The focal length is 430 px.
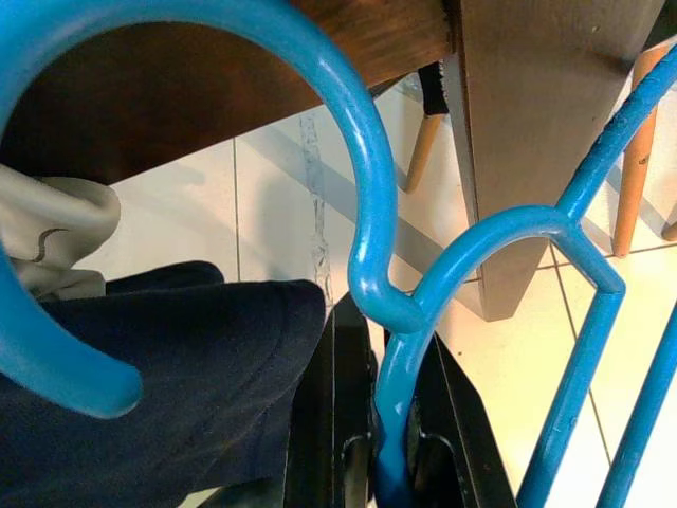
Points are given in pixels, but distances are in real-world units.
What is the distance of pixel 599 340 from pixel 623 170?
60.5 cm

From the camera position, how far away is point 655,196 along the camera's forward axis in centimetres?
75.9

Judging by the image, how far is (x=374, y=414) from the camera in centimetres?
7.0

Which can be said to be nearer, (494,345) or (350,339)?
(350,339)

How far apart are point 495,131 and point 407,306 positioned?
101 mm

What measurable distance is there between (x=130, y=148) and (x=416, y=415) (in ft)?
0.380

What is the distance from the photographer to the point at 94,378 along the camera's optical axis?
0.061m

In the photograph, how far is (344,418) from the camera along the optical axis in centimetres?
6.6

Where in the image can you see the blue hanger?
(476,245)

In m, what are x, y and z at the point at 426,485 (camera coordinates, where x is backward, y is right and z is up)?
(-0.069, 0.014, -0.038)

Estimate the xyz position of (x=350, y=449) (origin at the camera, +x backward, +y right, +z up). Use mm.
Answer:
(-64, 2, -30)

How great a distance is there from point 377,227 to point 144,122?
9.4cm

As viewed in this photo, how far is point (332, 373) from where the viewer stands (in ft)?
0.243

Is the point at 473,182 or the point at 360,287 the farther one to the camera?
the point at 473,182

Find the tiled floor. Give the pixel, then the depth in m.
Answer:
(508, 349), 0.753 m

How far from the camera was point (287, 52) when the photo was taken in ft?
0.190

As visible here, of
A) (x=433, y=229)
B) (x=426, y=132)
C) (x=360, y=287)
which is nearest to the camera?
(x=360, y=287)

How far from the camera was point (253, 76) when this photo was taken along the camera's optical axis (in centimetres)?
11.2

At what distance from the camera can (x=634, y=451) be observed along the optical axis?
104mm
